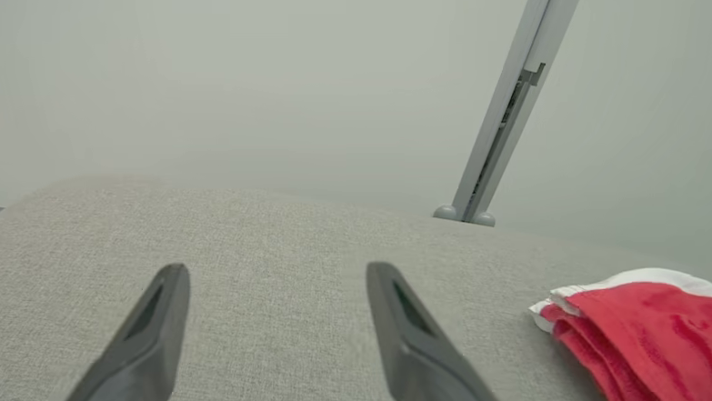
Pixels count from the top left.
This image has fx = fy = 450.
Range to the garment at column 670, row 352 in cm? approximately 26.2 cm
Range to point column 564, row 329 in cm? approximately 30.0 cm
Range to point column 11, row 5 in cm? approximately 63.1 cm
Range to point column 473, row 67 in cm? approximately 75.0 cm
